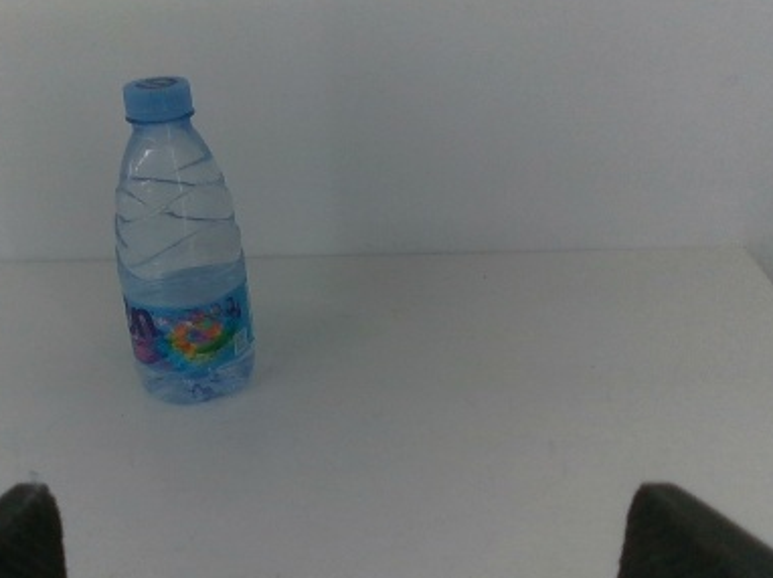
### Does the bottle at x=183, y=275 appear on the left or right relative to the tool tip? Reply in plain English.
Left, that's it.

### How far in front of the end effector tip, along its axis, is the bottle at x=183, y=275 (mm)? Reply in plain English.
329 mm ahead.

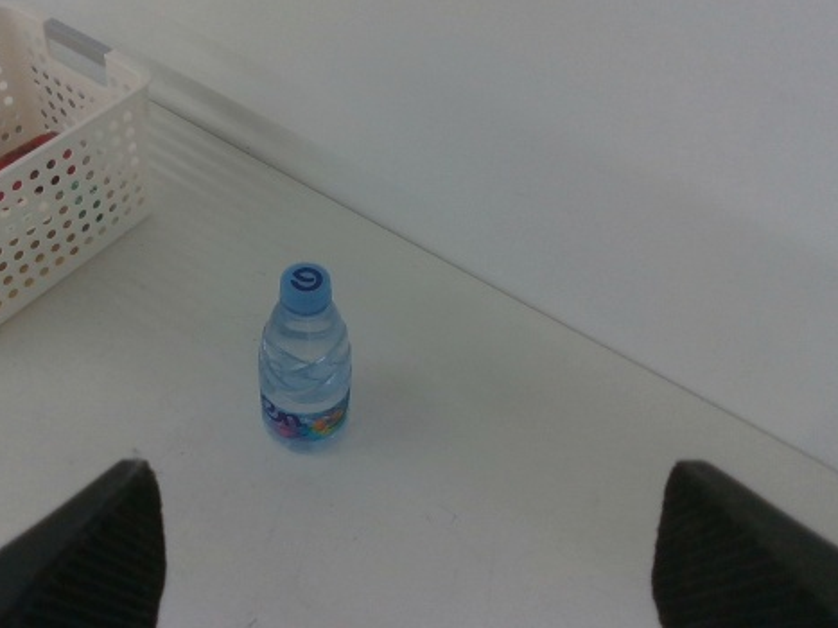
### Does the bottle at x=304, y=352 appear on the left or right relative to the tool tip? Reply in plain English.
Left, that's it.

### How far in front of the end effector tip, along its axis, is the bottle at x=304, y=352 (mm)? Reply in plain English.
373 mm ahead.

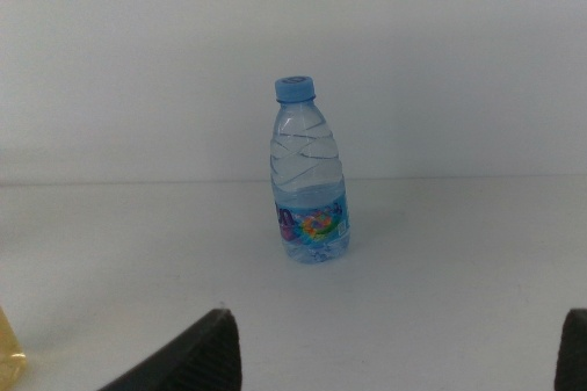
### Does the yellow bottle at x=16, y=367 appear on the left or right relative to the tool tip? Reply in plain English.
Left, that's it.

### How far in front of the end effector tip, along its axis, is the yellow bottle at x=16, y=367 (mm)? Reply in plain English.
210 mm ahead.

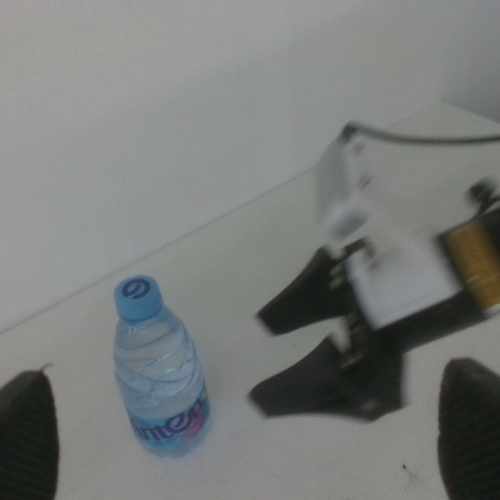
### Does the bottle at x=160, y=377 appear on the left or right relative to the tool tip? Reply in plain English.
Left, that's it.

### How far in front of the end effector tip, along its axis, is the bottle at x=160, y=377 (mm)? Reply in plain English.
283 mm ahead.

